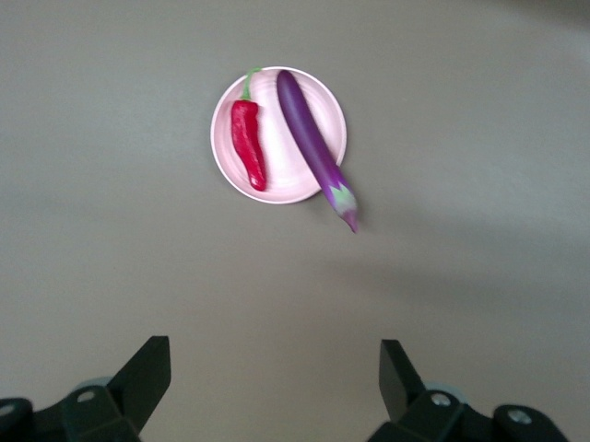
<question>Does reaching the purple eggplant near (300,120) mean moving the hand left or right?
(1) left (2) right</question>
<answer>2</answer>
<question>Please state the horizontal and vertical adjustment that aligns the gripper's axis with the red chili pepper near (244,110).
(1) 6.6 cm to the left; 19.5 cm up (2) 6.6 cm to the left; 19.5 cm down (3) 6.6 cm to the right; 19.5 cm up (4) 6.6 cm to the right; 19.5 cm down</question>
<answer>1</answer>
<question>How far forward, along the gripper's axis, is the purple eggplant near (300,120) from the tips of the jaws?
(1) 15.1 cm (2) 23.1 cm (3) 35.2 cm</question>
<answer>3</answer>
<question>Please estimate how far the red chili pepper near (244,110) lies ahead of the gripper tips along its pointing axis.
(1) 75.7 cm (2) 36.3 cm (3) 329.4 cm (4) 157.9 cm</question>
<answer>2</answer>
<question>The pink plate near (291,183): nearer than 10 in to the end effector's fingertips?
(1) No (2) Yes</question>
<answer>1</answer>
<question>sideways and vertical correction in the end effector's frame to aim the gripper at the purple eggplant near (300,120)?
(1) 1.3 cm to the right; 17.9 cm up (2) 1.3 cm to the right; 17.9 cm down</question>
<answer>1</answer>
